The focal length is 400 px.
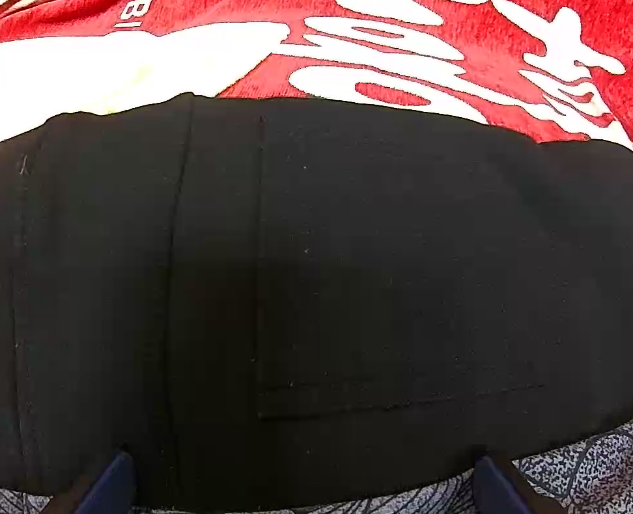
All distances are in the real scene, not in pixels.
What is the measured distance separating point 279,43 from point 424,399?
265mm

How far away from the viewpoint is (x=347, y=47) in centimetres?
27.7

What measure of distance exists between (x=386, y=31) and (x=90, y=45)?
25.7 cm

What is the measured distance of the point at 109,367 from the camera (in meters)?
0.10

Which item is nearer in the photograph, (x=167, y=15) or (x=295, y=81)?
(x=295, y=81)

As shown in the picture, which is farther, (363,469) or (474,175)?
(474,175)

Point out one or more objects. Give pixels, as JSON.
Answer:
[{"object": "pants", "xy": [299, 297]}]

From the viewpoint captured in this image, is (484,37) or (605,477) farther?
(484,37)

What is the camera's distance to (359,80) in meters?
0.23

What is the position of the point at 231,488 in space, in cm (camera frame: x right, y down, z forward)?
(-2.3, 6.0, 9.1)

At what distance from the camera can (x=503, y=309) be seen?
0.13m

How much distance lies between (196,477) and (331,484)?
3.7 centimetres

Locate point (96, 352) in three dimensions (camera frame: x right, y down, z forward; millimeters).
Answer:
(-64, 25, 102)

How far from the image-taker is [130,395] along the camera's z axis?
0.323ft

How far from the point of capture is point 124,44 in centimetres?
27.6

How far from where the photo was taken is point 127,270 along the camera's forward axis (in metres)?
0.12

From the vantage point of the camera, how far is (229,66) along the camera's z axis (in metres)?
0.24

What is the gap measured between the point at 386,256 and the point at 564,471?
0.09 meters
